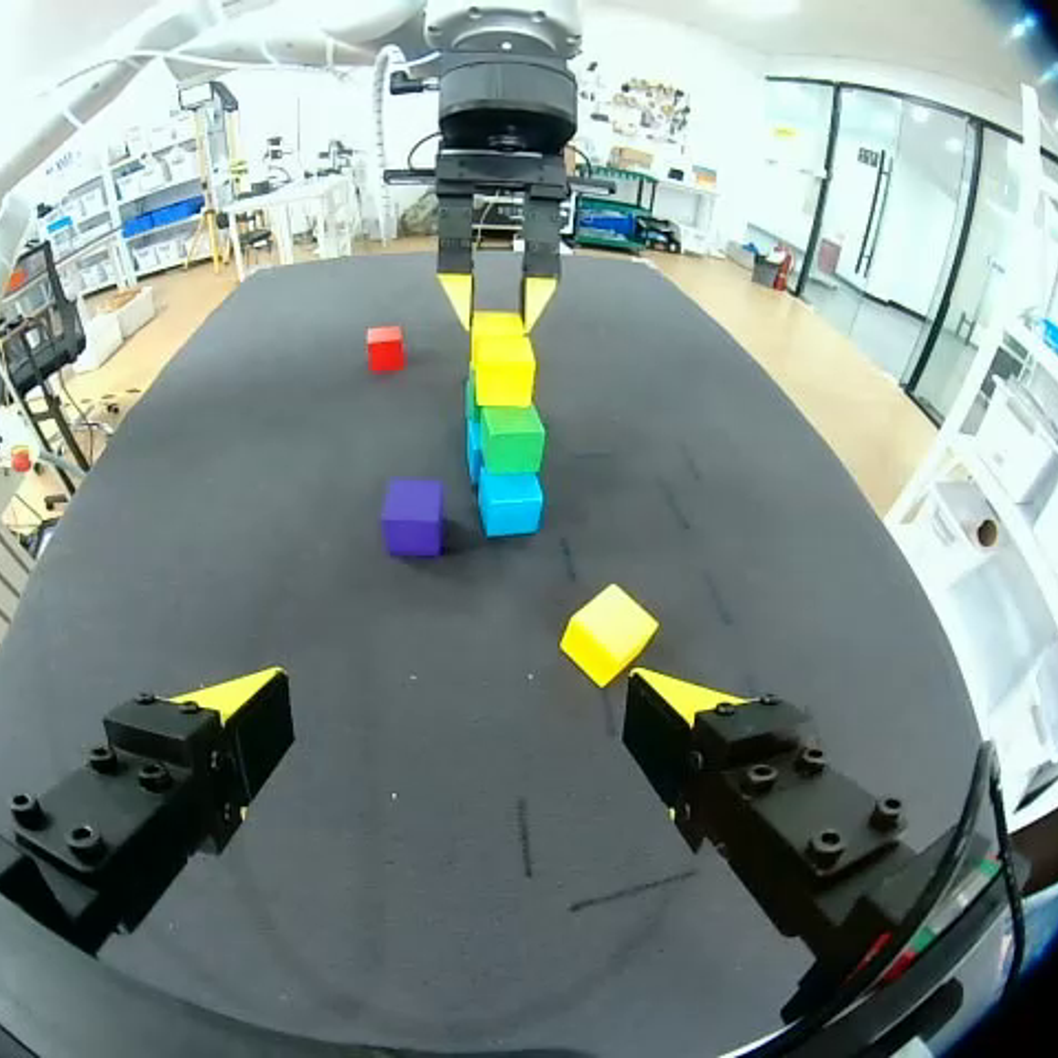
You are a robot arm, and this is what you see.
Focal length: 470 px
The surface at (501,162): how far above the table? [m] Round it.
About 0.19m.
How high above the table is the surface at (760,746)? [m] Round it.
About 0.14m.
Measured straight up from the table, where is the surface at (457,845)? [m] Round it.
About 0.00m.
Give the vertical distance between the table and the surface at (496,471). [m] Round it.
About 0.04m.
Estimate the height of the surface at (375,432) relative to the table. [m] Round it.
About 0.00m.
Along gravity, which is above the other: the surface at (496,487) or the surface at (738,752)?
The surface at (738,752).
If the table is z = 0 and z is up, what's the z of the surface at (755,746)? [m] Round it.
About 0.14m.
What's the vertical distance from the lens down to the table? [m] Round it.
About 0.20m.
